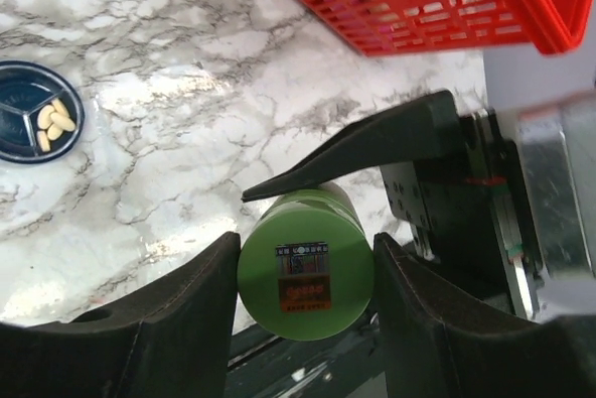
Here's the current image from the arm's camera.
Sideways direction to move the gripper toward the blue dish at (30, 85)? left
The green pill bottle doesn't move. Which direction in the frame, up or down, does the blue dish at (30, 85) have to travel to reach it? down
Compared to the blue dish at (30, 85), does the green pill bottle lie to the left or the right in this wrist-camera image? right
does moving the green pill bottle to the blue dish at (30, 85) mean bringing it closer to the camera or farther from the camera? farther
